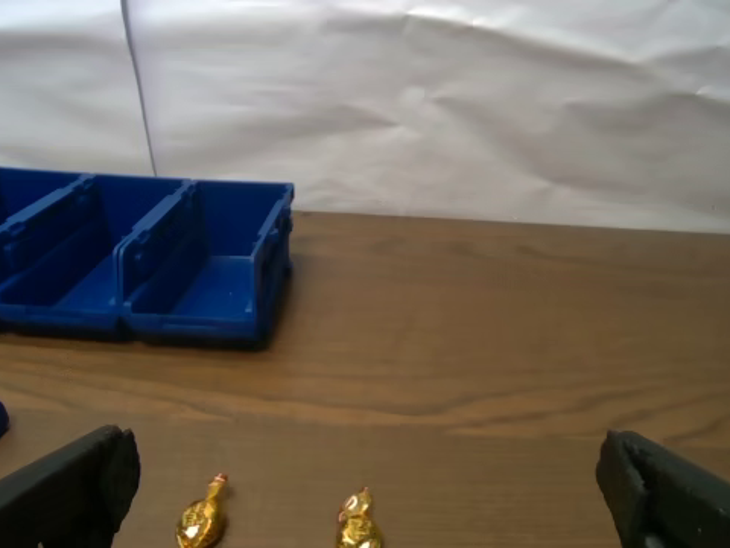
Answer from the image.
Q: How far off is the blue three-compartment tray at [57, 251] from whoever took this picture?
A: 16.4 in, roughly.
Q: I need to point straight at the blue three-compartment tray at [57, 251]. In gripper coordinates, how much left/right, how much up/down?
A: It's 10.7 in left and 4.1 in down in the gripper's frame.
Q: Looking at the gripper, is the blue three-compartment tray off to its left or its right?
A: From what I can see, left.
